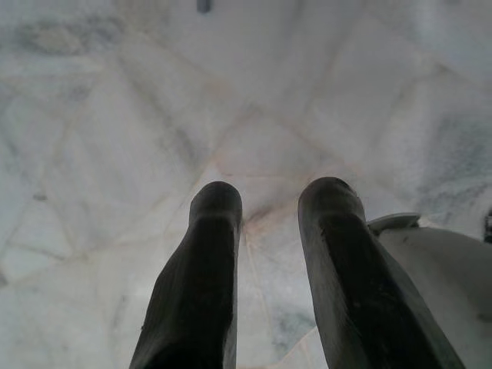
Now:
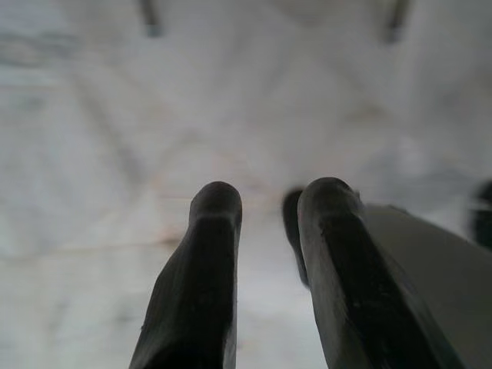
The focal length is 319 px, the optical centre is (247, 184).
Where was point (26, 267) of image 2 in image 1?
[79, 263]
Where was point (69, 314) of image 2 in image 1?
[128, 308]
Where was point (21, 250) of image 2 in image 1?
[73, 246]
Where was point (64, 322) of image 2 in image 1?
[123, 318]
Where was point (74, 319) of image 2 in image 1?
[134, 314]
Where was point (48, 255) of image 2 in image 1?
[102, 249]
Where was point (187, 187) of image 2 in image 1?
[253, 163]
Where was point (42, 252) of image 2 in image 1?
[96, 246]
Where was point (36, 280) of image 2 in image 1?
[91, 275]
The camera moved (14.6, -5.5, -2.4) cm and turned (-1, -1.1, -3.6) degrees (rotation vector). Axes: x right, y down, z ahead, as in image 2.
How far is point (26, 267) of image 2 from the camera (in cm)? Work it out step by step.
Match in image 1: (79, 263)
Lens distortion: small
Corrected for the turn = (79, 263) rotated by (1, 1.1, 3.6) degrees = (83, 246)
Disparity in x = 83 − 26 = 57 px
Pixels from centre = 83 − 247 = -164 px
Depth = (focal length × move right − pixels from centre × move ahead) / disparity = (319 × 14.6 − (-164) × (-2.4)) / 57 = (4657.4 − 393.6) / 57 = 4263.8 / 57 = 74.8 cm
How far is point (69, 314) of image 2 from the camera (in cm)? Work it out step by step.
Match in image 1: (128, 308)
Lens distortion: small
Corrected for the turn = (128, 308) rotated by (1, 1.1, 3.6) degrees = (128, 293)
Disparity in x = 128 − 69 = 59 px
Pixels from centre = 128 − 247 = -119 px
Depth = (focal length × move right − pixels from centre × move ahead) / disparity = (319 × 14.6 − (-119) × (-2.4)) / 59 = (4657.4 − 285.6) / 59 = 4371.8 / 59 = 74.1 cm
